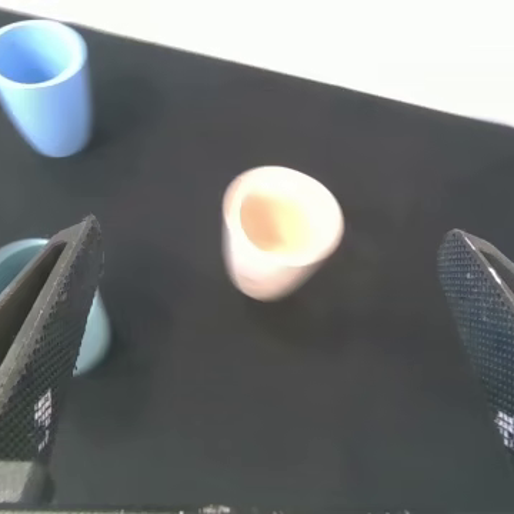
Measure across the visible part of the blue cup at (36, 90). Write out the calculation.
Actual span ≈ 8.0 cm
Endpoints: (5, 109), (87, 62)
Apparent span = √((87 - 5)² + (109 - 62)²) = 95 px
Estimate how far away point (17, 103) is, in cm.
37.2
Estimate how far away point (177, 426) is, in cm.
35.5
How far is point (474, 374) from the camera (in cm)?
40.0
